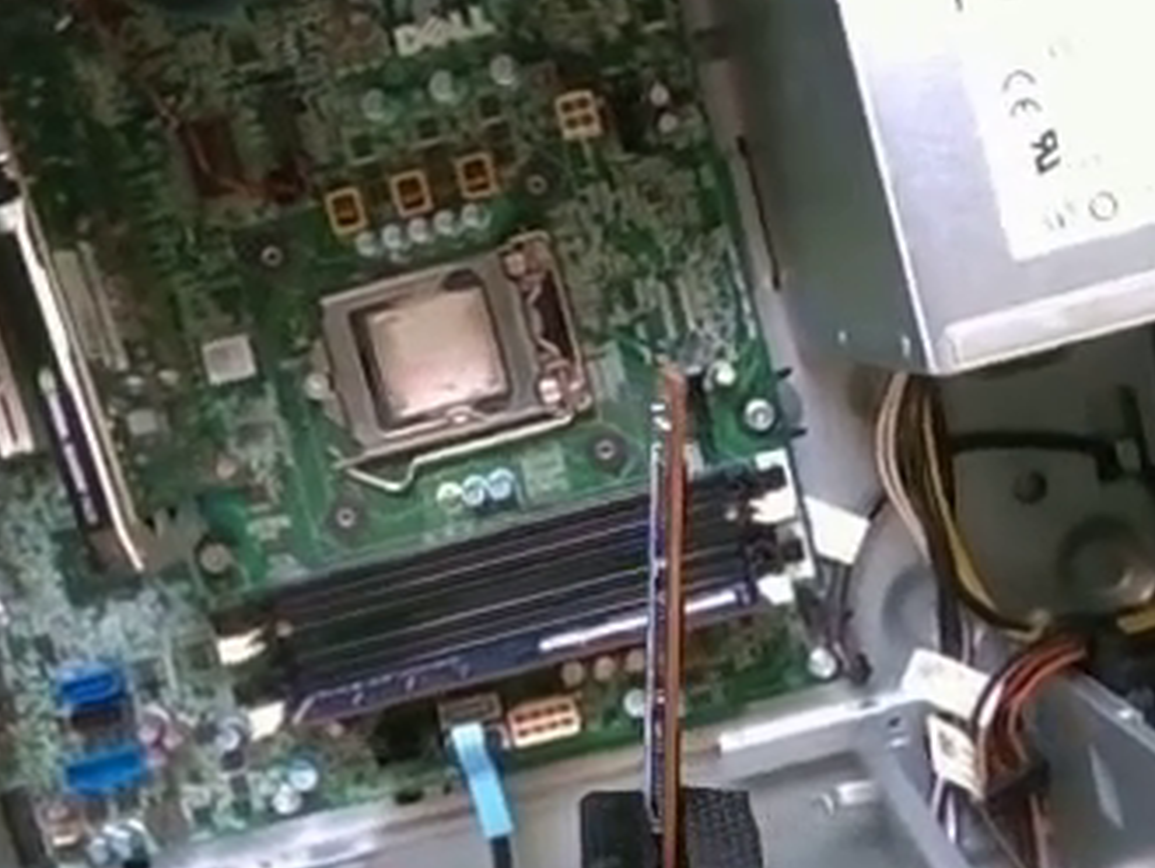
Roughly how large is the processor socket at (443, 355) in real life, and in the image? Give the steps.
Real size ≈ 6.8 cm
Edges: (332, 385), (573, 322)
Size in pixels = √((573 − 332)² + (385 − 322)²) = 249 px
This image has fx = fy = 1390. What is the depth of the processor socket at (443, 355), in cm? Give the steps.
Distance = focal length × real size ÷ size in pixels = 1390 × 6.8 ÷ 249 = 38.0 cm
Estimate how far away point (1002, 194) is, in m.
0.236
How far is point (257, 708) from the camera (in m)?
0.377
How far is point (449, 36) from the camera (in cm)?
37.4
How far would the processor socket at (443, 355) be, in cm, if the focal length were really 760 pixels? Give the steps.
Distance = focal length × real size ÷ size in pixels = 760 × 6.8 ÷ 249 = 20.8 cm
